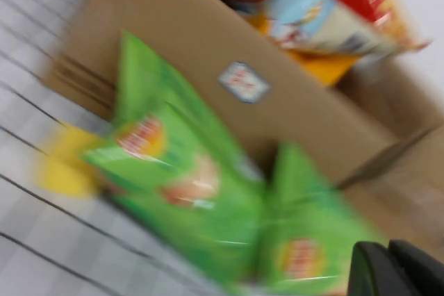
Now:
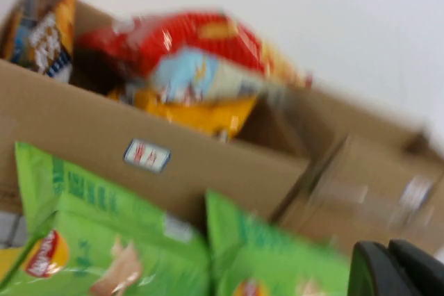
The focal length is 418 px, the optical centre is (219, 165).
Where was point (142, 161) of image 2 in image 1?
[237, 86]
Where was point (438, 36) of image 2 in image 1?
out of view
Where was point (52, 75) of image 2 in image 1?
out of view
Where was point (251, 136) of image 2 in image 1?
hidden
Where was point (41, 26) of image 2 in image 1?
out of view
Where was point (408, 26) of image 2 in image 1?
out of view
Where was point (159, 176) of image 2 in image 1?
[244, 110]
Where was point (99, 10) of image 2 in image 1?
out of view
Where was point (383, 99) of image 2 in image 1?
out of view
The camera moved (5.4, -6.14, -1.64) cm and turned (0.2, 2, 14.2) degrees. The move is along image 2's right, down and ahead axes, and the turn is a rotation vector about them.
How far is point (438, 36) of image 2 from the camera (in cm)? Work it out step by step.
In image 1: out of view, so can't triangulate
Depth ≈ 61.9 cm
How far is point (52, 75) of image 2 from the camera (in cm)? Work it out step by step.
In image 1: out of view, so can't triangulate
Depth ≈ 38.6 cm
